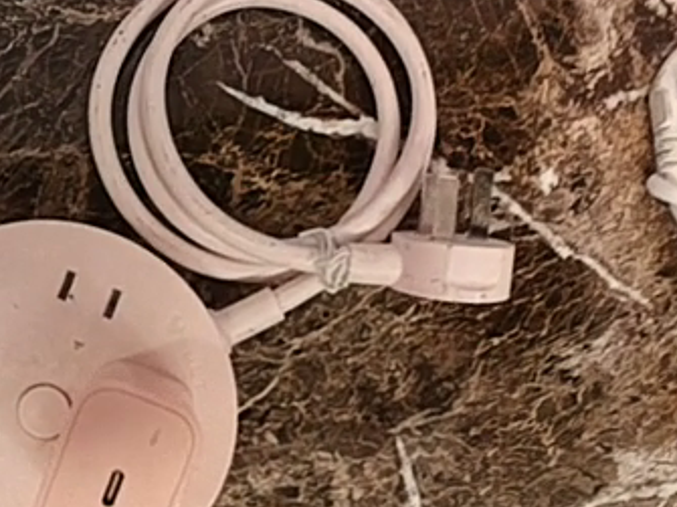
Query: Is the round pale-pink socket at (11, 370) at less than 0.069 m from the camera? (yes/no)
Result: No.
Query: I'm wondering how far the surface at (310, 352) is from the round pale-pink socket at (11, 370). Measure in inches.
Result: 3.5 in.
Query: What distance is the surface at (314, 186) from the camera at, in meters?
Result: 0.213 m.
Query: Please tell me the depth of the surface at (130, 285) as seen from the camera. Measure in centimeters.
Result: 17.0 cm.
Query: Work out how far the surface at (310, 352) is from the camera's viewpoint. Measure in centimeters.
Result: 21.0 cm.
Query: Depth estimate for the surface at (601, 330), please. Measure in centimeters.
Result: 23.6 cm.
